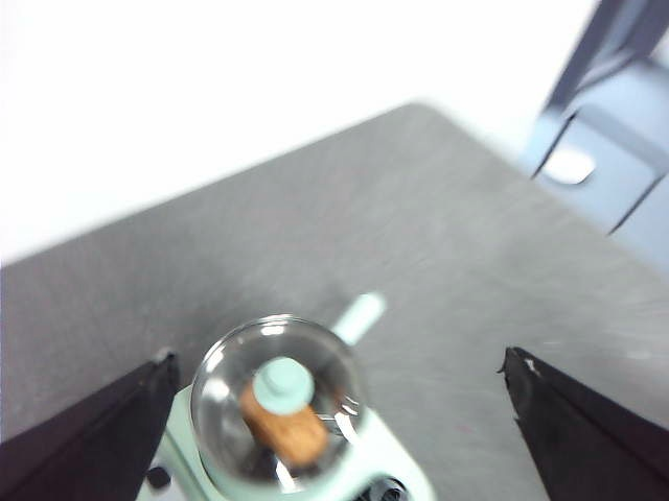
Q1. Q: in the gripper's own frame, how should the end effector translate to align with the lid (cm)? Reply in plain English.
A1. 5.5 cm to the left and 18.1 cm down to line up with the lid.

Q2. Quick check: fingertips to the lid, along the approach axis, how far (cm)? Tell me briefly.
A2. Looks like 22.2 cm.

